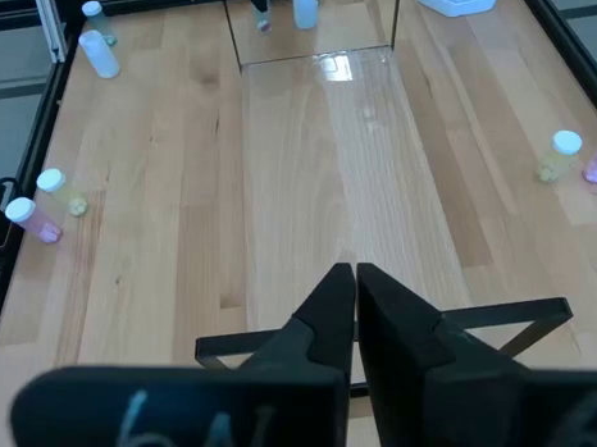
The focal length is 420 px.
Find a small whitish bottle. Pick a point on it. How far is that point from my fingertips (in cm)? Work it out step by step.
Where the fingertips would meet: at (352, 283), depth ~ 10.9 cm
Small whitish bottle: at (51, 183), depth ~ 44.4 cm
Forward = object depth - fingertip depth = 44.4 - 10.9 = 33.5 cm
Right of the fingertips ~ -29.2 cm
Down from the fingertips ~ -4.9 cm
Distance = sqrt(forward**2 + right**2 + down**2) = sqrt(33.5**2 + (-29.2)**2 + (-4.9)**2) = 44.7 cm
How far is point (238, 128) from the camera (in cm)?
54.5
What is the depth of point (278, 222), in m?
0.415
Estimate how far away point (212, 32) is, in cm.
66.4
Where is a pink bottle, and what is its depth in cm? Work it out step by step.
Position in the image: (23, 214)
Edge pixels: (9, 202), (60, 236)
Size in the image = sqrt((60 - 9)**2 + (236 - 202)**2) = 61 px
Real size ~ 6.4 cm
Distance from the camera = focal length * real size / size in the image = 420 * 6.4 / 61 = 44.1 cm
